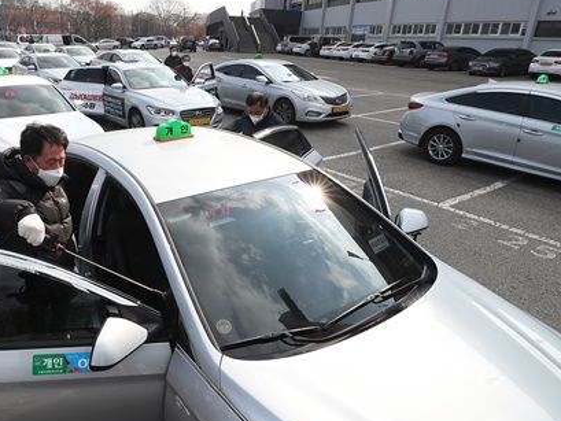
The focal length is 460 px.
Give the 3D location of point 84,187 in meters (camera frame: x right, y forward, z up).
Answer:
(-1.36, 3.14, 0.16)

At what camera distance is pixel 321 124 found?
1204 cm

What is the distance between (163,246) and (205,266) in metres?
0.21

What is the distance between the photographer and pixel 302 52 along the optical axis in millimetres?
44582

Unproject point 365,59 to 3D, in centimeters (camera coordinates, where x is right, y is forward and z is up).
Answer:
(633, 3594, 1134)

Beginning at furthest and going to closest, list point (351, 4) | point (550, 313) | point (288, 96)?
point (351, 4), point (288, 96), point (550, 313)

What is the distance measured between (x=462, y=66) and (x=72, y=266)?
105 ft

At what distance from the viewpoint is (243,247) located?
2.23 meters

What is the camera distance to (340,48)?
3822 centimetres

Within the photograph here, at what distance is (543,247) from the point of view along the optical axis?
5.55m

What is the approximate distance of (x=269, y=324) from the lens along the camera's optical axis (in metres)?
1.96

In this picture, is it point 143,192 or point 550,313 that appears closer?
point 143,192

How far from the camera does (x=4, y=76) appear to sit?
807cm

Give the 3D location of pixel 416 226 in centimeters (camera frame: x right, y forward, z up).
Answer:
(85, 298, -11)

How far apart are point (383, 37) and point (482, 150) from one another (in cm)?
3907

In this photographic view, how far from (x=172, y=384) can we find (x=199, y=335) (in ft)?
0.89

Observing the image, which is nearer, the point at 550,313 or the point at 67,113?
the point at 550,313

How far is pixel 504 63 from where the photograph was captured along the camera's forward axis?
1052 inches

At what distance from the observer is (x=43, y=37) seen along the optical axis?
152 feet

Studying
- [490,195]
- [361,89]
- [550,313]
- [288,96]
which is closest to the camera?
[550,313]

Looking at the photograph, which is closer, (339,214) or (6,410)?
(6,410)

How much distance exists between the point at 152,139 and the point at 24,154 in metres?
0.77

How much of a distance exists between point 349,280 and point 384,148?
26.3 ft
